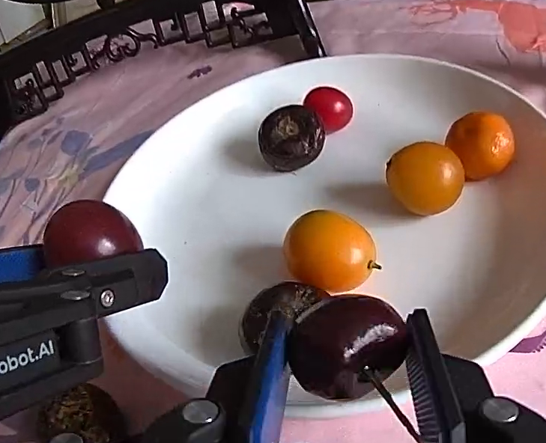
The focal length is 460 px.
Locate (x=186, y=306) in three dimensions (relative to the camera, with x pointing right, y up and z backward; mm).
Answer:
(-43, -41, -223)

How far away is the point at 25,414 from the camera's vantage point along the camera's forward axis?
0.202m

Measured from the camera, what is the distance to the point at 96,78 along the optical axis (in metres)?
0.500

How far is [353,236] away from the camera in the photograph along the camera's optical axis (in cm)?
19.1

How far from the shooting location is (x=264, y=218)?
0.842 feet

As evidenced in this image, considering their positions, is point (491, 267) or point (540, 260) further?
point (491, 267)

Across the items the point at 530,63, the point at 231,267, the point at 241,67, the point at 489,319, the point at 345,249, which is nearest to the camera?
the point at 489,319

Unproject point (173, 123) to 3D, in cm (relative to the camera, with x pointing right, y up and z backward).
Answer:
(-6.8, 6.5, -30.3)

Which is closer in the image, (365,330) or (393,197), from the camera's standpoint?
(365,330)

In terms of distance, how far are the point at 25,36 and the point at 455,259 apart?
4.894 feet

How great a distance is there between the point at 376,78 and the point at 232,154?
11.2 centimetres

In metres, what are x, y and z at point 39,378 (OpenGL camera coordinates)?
(-0.049, -0.032, -0.083)

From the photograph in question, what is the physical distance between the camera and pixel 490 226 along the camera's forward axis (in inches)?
8.29

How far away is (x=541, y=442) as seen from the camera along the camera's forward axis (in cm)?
6.0

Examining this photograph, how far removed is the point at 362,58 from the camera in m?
0.307

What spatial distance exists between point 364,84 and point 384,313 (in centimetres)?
23.0

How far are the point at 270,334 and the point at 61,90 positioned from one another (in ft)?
1.483

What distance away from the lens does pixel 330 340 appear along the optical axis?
10.7 cm

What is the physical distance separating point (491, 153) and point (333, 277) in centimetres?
10.8

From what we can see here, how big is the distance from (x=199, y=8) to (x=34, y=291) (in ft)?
1.280

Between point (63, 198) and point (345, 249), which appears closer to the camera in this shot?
point (345, 249)

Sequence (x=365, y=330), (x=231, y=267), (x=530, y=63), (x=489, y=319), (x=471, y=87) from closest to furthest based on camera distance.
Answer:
1. (x=365, y=330)
2. (x=489, y=319)
3. (x=231, y=267)
4. (x=471, y=87)
5. (x=530, y=63)

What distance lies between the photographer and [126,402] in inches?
7.74
